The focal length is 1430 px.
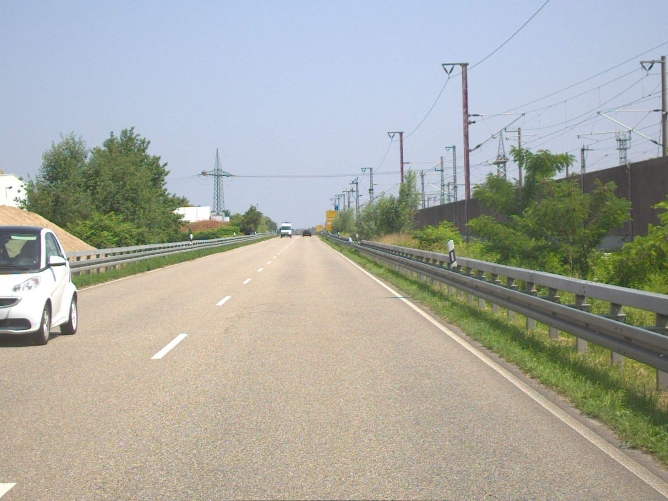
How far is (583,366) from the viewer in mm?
14492

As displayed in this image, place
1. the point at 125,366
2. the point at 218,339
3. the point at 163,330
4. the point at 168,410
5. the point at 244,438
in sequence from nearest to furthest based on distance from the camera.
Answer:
the point at 244,438 < the point at 168,410 < the point at 125,366 < the point at 218,339 < the point at 163,330

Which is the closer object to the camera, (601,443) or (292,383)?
(601,443)

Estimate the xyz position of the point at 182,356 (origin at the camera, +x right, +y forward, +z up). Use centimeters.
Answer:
(-179, 1682, -123)

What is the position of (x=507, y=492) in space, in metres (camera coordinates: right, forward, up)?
(1.01, 8.38, -1.40)

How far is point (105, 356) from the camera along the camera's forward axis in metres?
16.7

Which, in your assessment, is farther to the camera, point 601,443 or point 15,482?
point 601,443

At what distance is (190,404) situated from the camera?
40.4ft

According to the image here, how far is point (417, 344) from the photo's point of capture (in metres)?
18.8

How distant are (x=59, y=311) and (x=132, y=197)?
56829 mm

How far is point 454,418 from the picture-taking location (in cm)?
1151

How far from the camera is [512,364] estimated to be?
16130 mm

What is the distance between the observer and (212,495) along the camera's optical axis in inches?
321

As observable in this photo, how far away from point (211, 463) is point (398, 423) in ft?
7.60

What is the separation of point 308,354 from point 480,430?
6.47 m

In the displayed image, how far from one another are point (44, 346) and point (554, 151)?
26.3 m

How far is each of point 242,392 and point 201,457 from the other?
3.69 meters

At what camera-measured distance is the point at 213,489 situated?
8292mm

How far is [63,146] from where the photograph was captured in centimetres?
7534

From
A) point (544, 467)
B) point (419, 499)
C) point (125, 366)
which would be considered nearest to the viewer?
point (419, 499)

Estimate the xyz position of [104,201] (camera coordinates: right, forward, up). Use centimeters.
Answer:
(-1174, 7301, 246)

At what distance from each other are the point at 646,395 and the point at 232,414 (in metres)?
3.64

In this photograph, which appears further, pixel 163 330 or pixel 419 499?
pixel 163 330
